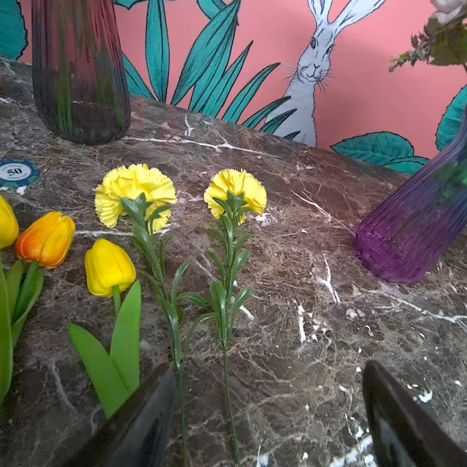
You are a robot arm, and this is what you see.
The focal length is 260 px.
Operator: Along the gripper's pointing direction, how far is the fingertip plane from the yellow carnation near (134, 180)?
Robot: Still 17.9 cm.
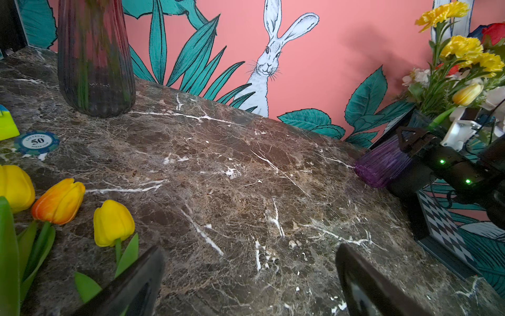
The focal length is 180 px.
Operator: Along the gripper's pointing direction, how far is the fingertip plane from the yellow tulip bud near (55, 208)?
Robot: Still 7.0 cm.
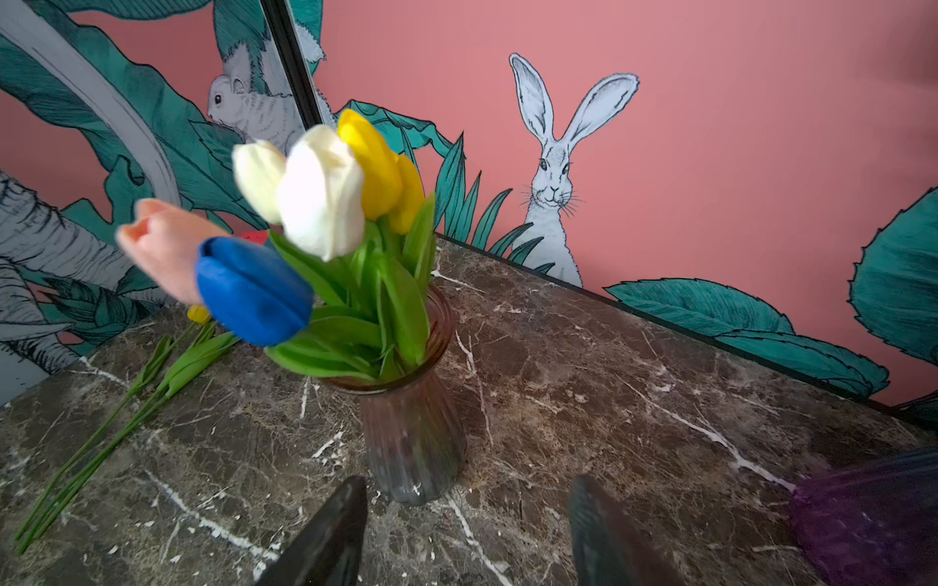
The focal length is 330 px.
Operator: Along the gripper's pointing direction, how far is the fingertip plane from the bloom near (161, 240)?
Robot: Still 5.7 cm.
